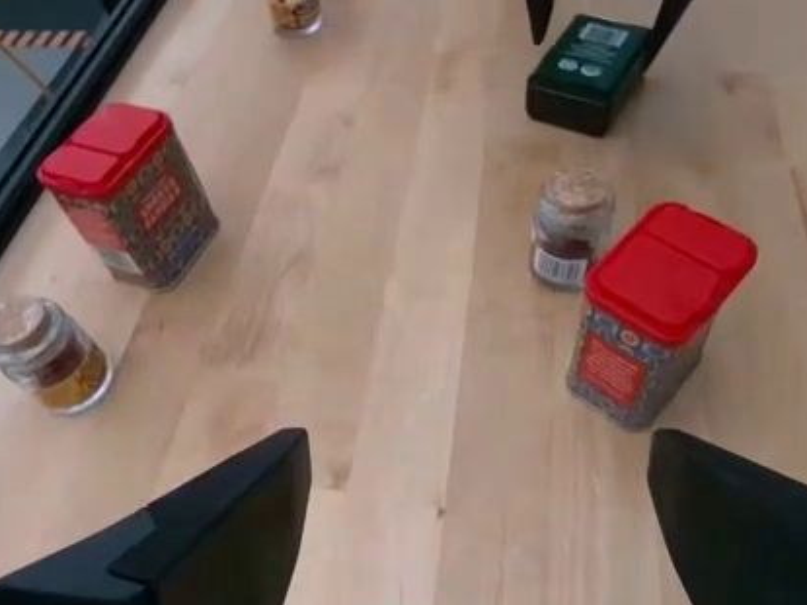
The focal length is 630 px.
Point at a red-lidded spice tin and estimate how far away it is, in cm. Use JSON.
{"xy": [673, 270], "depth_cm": 24.7}
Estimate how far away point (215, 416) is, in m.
0.323
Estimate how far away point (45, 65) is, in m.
2.063
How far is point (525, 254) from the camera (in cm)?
36.4
